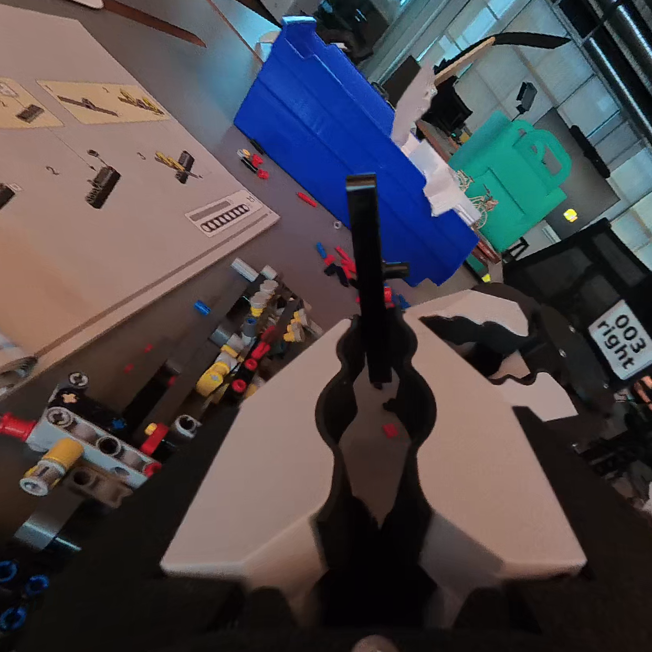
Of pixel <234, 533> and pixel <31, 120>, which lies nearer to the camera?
pixel <234, 533>

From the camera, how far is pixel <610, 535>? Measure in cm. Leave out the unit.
6.0

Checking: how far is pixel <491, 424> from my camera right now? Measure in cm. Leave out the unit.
8.5

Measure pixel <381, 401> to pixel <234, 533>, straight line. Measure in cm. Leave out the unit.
25.9

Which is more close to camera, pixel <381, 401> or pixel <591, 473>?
pixel <591, 473>

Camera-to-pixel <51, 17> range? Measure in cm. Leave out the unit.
34.6

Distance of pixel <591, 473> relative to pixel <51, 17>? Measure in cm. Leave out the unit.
43.1

